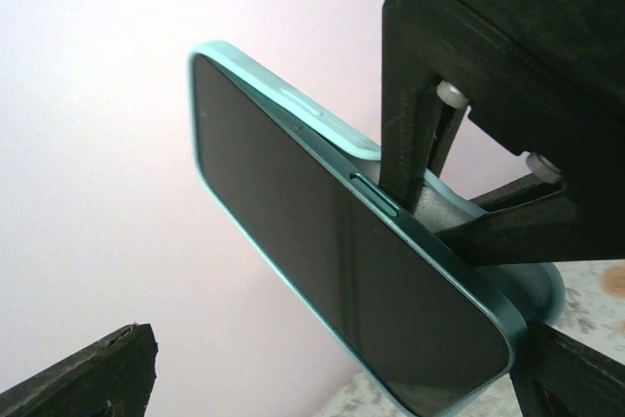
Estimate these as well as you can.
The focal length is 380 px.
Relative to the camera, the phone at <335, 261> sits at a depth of 125 millimetres.
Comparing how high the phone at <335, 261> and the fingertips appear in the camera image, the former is higher.
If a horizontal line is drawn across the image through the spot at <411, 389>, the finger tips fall above it.
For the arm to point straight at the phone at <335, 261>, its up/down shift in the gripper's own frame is 2 millimetres up.
